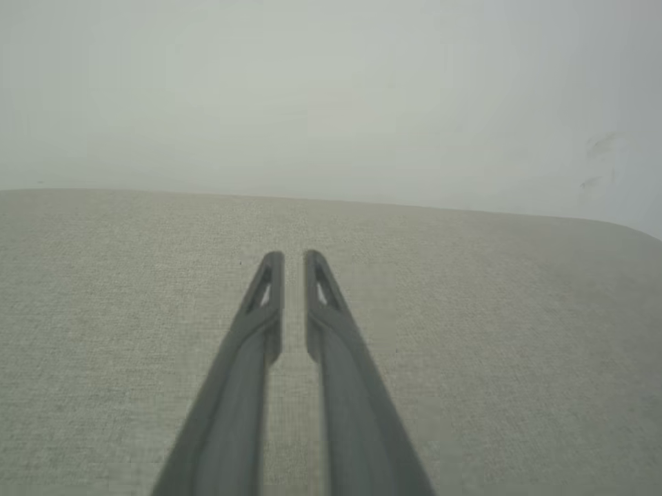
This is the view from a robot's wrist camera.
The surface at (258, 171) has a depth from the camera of 634mm.
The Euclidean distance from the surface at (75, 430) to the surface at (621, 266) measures 577mm.
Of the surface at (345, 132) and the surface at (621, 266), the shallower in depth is the surface at (621, 266).
